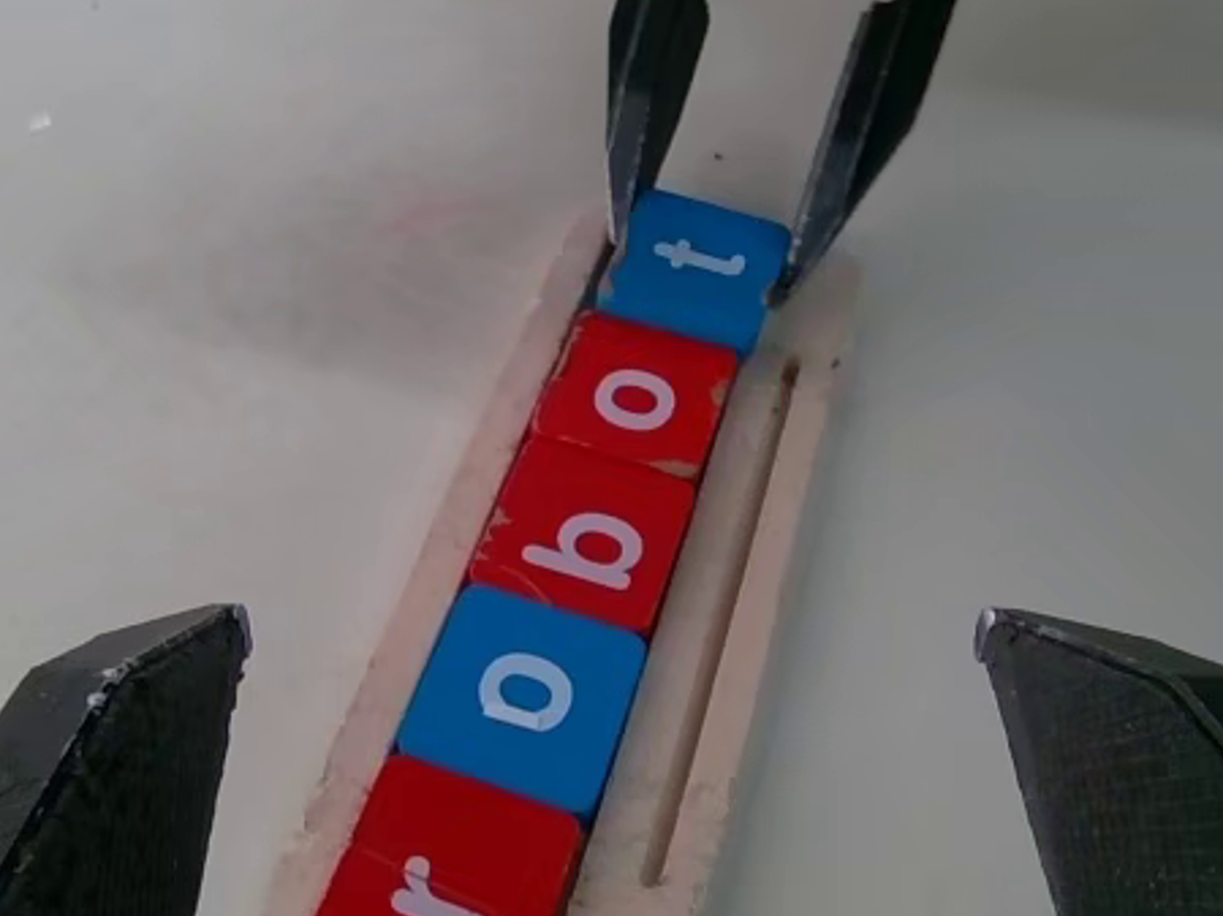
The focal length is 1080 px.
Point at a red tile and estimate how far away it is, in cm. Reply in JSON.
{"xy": [637, 395], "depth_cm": 19.8}
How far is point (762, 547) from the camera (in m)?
0.186
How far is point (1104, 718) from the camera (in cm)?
8.4
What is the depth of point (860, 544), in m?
0.193
